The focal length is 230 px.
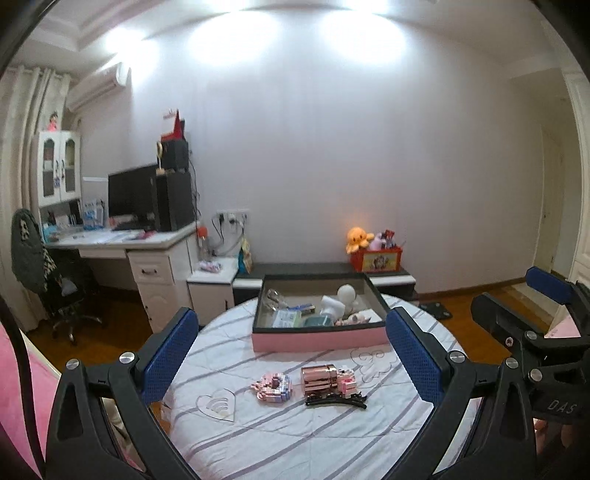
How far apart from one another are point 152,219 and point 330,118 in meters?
1.470

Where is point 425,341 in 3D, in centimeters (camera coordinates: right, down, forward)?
(5.5, 3.9, 7.3)

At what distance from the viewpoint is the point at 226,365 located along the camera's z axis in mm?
349

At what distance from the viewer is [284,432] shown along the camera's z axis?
0.224 metres

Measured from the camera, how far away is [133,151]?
56.05 inches

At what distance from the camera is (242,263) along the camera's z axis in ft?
4.781

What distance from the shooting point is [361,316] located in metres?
0.426

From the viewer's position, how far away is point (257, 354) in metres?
0.384

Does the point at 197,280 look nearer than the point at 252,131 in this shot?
Yes

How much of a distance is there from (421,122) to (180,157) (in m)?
1.762

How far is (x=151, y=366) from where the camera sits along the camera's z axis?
63 mm

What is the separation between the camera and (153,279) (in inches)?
44.05

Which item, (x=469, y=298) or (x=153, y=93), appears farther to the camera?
(x=469, y=298)

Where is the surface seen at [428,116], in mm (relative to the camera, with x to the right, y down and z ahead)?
(1095, -1001, 1336)

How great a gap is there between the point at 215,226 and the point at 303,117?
0.982 m

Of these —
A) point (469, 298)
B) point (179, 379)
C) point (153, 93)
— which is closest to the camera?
point (179, 379)

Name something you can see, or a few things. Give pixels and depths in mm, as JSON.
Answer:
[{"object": "round striped table", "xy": [258, 436], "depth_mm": 217}, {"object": "black hair clip", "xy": [336, 401], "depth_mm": 271}, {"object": "green-labelled packet", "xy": [286, 318], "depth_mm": 443}, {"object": "rose-gold cylinder", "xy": [319, 377], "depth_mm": 288}, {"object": "pink block toy", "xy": [272, 386], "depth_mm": 292}]

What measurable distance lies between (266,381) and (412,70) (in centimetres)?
212.5
